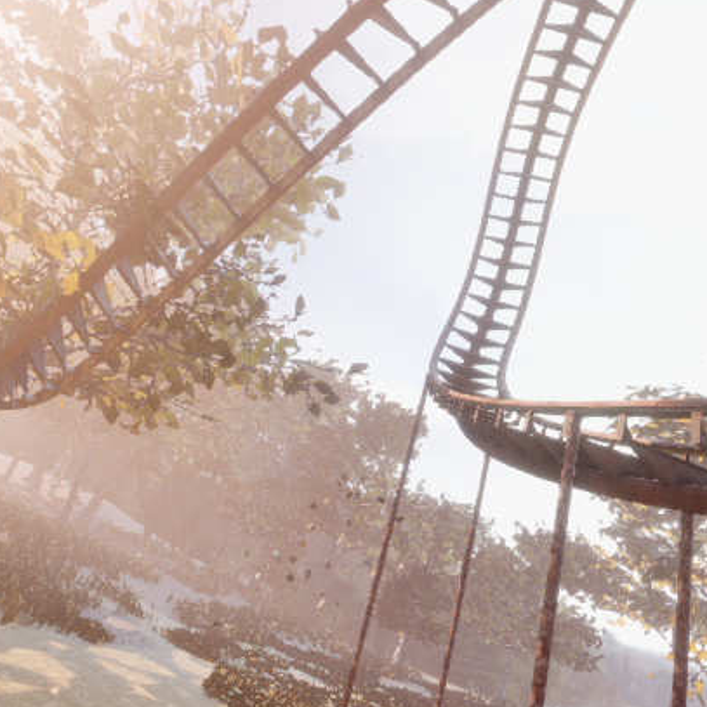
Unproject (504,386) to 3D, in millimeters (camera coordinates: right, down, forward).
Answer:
(4400, 898, 17017)

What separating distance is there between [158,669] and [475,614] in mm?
49881

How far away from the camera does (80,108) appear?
29.2ft

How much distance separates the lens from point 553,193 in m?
20.2

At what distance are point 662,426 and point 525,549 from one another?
35527 millimetres

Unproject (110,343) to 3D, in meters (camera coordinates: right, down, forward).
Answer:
(-5.44, -0.26, 11.99)

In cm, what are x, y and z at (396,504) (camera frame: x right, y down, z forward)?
(110, 402, 1559)

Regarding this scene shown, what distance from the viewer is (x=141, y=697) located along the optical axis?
19.4 metres

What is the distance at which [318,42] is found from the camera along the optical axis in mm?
9725

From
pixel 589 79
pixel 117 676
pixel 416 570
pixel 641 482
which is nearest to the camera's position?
pixel 641 482

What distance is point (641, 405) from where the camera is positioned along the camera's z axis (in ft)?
24.3

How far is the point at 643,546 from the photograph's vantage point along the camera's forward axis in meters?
56.2

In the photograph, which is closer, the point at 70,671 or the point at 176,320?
the point at 176,320

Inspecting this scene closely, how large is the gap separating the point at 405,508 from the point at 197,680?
40237 millimetres

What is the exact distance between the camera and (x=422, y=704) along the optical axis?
1593 inches

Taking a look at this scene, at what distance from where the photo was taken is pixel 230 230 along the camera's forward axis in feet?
35.5

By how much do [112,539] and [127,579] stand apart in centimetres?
3118

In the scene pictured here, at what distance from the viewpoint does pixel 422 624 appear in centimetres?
4941

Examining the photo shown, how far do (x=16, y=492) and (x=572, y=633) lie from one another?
2633 inches

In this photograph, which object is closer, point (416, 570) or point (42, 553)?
point (42, 553)

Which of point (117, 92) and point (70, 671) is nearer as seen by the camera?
point (117, 92)

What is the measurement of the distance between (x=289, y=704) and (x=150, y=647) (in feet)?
24.1

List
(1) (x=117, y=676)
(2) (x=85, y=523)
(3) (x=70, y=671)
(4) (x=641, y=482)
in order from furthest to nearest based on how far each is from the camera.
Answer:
1. (2) (x=85, y=523)
2. (1) (x=117, y=676)
3. (3) (x=70, y=671)
4. (4) (x=641, y=482)
